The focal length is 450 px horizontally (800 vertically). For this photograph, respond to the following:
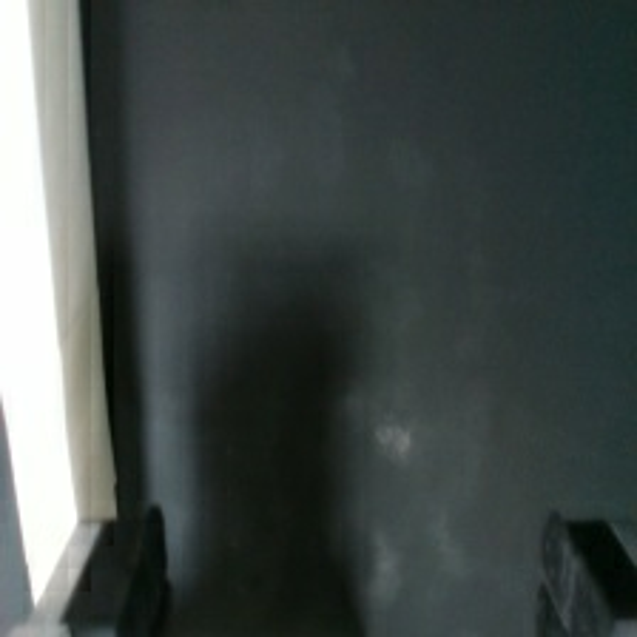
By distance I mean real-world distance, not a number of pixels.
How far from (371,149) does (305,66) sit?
29mm

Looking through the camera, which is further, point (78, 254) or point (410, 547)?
point (410, 547)

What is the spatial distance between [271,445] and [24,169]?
0.11 m

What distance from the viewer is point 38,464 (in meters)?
0.16

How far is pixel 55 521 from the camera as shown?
0.17 m

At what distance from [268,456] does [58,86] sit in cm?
11.0

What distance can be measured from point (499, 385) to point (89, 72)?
0.17 meters

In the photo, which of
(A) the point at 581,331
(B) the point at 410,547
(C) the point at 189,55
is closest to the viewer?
(C) the point at 189,55

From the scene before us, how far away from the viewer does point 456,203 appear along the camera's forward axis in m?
0.17

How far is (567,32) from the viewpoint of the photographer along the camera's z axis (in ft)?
0.52

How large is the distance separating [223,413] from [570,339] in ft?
0.47

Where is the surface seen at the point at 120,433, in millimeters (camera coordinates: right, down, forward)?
(-86, 29, 191)

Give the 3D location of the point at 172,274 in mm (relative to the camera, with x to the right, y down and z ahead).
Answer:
(-59, -9, 175)

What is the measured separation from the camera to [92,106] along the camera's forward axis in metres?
0.16

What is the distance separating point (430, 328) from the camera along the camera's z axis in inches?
7.16

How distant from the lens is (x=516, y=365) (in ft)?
0.61

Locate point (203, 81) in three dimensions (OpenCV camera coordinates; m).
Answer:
(-0.042, -0.046, 0.159)

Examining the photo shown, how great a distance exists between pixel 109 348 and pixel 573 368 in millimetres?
190

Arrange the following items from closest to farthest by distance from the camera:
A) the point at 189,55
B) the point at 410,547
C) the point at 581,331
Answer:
1. the point at 189,55
2. the point at 581,331
3. the point at 410,547

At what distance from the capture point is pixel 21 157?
13.9 cm

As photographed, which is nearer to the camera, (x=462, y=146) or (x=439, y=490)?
(x=462, y=146)

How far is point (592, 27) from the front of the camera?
157 millimetres

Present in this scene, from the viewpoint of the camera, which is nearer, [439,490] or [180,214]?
[180,214]
